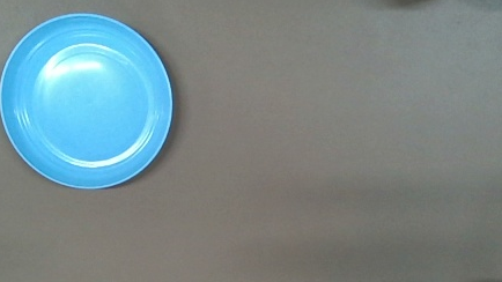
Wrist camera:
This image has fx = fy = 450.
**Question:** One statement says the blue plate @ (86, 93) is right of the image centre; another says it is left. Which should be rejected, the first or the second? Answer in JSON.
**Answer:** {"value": "the first"}

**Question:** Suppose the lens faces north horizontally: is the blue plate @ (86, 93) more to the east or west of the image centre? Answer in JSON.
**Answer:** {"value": "west"}

